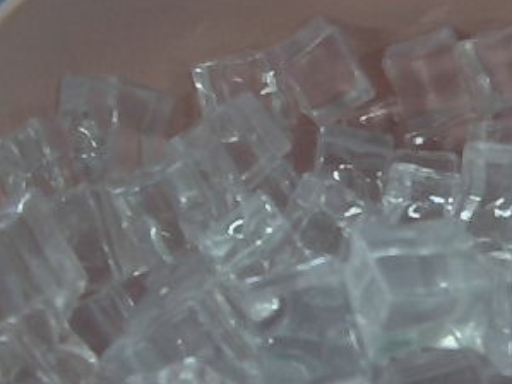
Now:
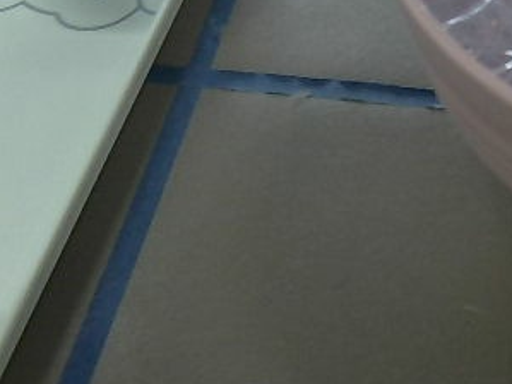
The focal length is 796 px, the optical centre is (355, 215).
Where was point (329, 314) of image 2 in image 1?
out of view
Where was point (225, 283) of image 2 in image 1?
out of view
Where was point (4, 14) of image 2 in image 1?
out of view
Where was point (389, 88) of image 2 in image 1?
hidden
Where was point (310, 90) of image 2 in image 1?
out of view
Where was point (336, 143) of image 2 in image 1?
out of view
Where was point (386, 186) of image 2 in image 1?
out of view
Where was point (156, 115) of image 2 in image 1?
out of view
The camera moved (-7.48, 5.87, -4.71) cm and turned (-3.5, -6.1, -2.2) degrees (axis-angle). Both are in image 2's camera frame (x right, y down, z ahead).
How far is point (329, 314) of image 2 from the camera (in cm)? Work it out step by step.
In image 1: out of view, so can't triangulate
Depth by eye ≈ 24.9 cm
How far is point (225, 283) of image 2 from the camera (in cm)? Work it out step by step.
In image 1: out of view, so can't triangulate
Depth by eye ≈ 25.8 cm
